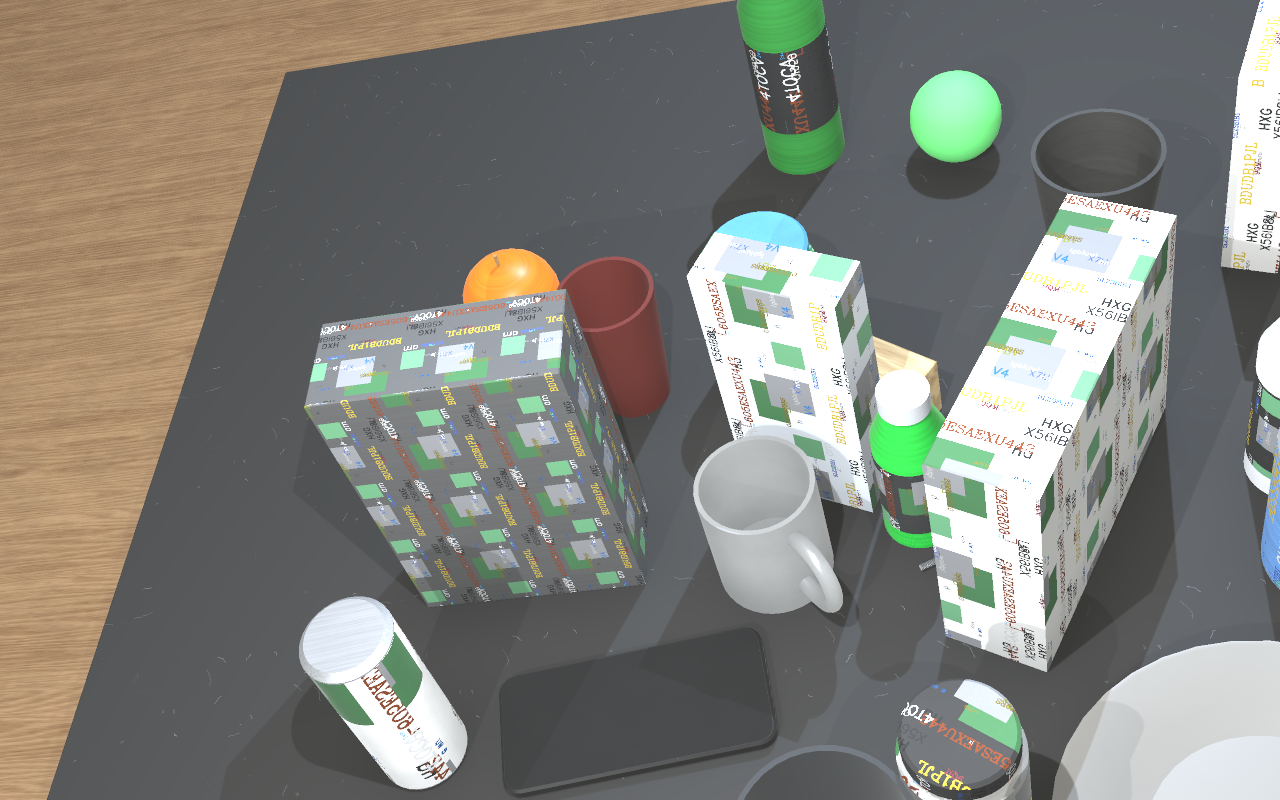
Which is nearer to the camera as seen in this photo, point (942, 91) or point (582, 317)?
point (582, 317)

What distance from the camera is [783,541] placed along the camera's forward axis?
2.748ft

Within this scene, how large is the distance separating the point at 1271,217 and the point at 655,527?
17.09 inches

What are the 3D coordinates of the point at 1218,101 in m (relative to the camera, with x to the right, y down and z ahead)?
(0.421, -0.217, 1.082)

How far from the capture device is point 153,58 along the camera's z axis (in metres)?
2.97

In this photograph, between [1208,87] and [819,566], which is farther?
[1208,87]

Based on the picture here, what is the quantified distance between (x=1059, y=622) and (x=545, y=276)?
43.2cm

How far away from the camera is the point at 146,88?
290.3cm

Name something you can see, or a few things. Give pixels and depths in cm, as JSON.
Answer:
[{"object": "mug", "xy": [761, 500], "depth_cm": 91.7}, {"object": "can", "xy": [383, 692], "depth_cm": 78.8}]

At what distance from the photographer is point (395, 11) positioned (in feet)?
9.44

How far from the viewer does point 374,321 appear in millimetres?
830

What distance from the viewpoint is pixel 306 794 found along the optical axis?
88.5cm

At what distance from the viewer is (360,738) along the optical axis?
0.83m

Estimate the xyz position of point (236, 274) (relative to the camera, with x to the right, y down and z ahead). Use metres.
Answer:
(-0.328, -0.102, 1.211)

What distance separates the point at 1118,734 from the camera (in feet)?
2.55

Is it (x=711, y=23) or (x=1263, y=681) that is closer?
(x=1263, y=681)

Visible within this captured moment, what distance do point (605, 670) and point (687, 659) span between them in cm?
5.0

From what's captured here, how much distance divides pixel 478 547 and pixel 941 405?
1.017 ft
